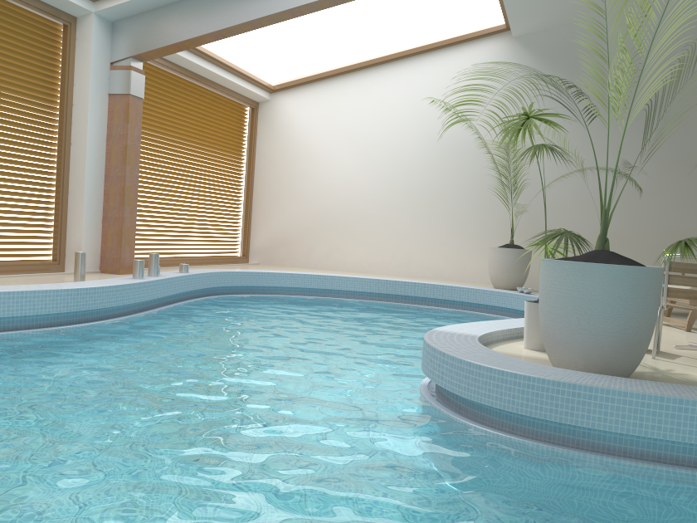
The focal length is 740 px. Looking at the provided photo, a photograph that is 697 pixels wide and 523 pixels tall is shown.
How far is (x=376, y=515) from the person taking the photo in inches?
100

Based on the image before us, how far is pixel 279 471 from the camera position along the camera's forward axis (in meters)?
2.93

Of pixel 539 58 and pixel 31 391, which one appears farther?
pixel 539 58

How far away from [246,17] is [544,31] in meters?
5.93

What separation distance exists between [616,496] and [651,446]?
2.18 ft

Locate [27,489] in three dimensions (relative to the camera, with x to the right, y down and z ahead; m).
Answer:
(-1.12, 0.80, 2.52)

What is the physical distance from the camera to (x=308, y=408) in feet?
13.2

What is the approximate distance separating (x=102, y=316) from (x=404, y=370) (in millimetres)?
3070

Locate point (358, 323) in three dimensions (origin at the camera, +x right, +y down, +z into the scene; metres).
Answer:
(0.11, 0.67, 7.97)

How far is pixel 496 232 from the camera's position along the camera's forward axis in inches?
494

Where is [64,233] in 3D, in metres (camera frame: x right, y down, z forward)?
(-3.39, -0.33, 8.68)

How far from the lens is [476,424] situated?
3.90 m

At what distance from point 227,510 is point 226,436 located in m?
0.89

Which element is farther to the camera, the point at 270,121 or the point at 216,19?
the point at 270,121

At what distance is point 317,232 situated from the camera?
13461mm

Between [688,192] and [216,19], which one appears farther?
[688,192]

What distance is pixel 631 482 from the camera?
3.14m

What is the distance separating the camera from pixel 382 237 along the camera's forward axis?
13121 mm

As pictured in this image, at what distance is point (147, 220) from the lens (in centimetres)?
1082

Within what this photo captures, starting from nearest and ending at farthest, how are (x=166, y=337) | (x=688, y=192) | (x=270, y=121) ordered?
(x=166, y=337) → (x=688, y=192) → (x=270, y=121)

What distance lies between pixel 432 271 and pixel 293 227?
8.90 feet

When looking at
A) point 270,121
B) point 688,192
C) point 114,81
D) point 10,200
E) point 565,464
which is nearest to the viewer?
point 565,464

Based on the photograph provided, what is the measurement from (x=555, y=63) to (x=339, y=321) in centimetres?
673
